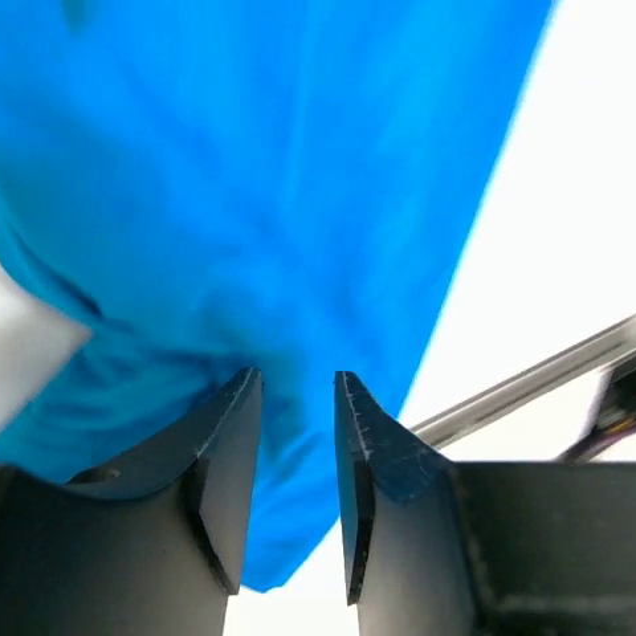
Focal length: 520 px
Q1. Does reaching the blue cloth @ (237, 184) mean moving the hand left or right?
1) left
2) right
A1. 1

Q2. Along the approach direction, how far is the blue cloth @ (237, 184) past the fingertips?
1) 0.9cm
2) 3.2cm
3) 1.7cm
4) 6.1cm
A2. 4

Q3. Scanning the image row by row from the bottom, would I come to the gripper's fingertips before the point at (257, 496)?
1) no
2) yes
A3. 1

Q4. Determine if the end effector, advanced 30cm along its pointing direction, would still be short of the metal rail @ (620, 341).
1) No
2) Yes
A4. 1

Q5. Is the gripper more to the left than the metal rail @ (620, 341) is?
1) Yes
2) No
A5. 1

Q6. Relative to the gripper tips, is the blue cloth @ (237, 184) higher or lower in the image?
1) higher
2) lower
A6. 1

